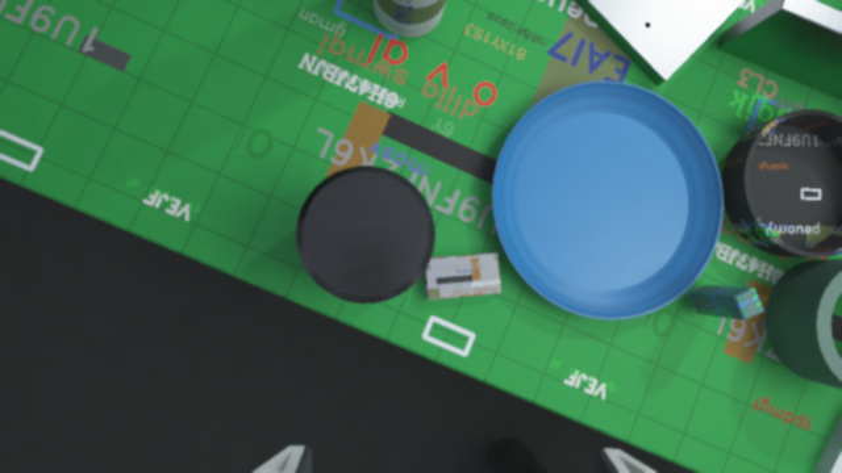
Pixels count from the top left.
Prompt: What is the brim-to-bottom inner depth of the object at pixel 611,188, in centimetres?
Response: 1

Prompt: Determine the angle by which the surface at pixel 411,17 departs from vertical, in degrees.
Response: 0

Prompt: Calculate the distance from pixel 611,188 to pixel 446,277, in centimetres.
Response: 14

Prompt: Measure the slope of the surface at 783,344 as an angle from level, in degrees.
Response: 90

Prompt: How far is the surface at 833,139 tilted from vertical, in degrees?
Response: 5

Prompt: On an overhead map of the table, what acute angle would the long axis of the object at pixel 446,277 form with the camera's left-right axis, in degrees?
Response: 5

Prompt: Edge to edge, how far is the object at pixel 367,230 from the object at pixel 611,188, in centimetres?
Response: 6

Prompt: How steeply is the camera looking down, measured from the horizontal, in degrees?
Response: 83

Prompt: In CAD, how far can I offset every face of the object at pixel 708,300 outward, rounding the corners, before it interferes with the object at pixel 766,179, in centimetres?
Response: 5

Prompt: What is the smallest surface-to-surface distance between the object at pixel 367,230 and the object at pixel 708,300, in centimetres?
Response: 21

